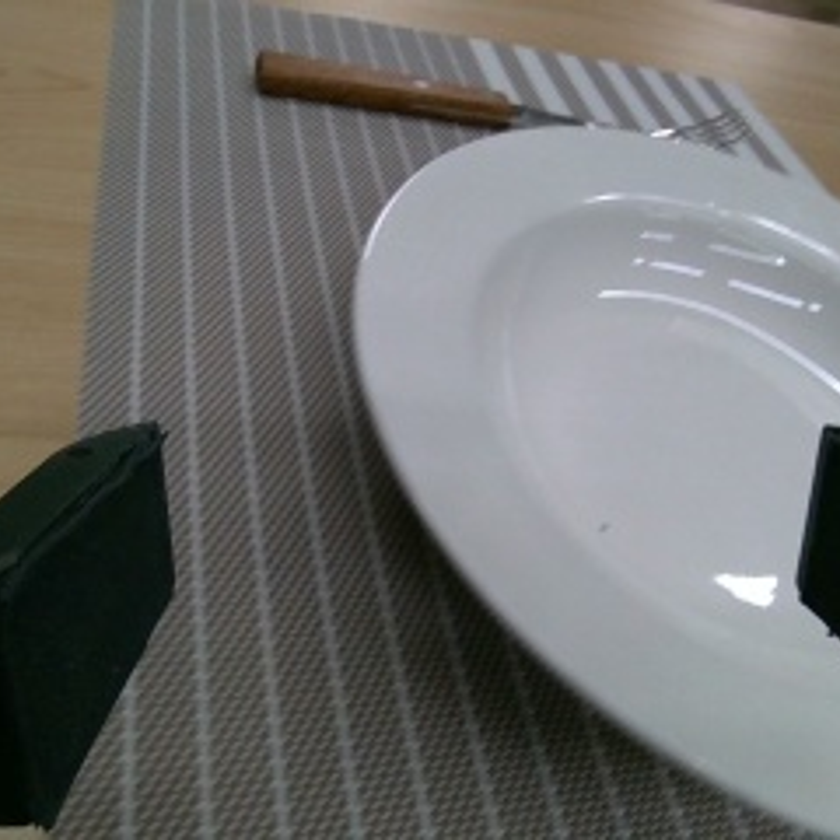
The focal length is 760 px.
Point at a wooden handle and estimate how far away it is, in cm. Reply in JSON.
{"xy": [299, 78], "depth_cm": 27.5}
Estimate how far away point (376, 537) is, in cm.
17.0
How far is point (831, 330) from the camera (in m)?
0.24
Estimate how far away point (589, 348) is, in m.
0.22
